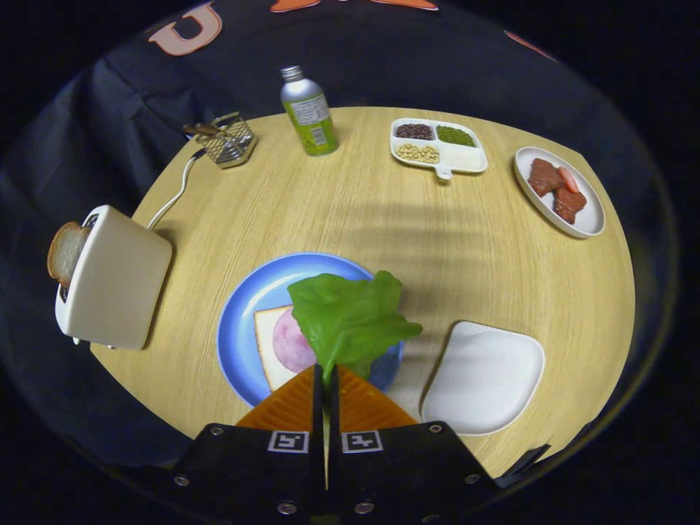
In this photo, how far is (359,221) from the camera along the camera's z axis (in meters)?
0.320

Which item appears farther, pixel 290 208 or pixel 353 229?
pixel 290 208

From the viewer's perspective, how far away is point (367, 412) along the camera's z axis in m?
0.086

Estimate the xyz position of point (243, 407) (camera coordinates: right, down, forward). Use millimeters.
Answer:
(-131, 212, 227)

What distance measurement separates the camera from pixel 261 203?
36.3 cm

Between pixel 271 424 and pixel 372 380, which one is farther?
pixel 372 380

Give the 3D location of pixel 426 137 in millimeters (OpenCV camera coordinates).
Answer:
(145, -260, 364)

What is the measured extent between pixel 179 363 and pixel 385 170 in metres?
0.474

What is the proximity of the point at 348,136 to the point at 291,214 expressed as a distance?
0.233 meters

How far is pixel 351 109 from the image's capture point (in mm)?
470

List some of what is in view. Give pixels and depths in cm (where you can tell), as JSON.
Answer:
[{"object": "green bottle", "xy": [310, 113], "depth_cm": 29.0}, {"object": "round wooden table", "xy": [364, 211], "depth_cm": 32.6}, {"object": "wire basket", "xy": [228, 140]}, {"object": "green lettuce leaf", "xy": [350, 317], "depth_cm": 15.8}, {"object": "cream toaster", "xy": [112, 281]}, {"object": "white tray", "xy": [485, 375], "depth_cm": 20.7}]

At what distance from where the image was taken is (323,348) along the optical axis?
14.2 centimetres

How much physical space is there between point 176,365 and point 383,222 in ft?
1.285

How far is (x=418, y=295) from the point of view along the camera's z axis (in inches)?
10.43

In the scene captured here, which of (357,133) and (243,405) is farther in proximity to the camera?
(357,133)

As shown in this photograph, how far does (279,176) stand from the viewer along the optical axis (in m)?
0.389

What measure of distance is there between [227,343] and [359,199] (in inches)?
11.22

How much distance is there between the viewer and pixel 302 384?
4.34 inches
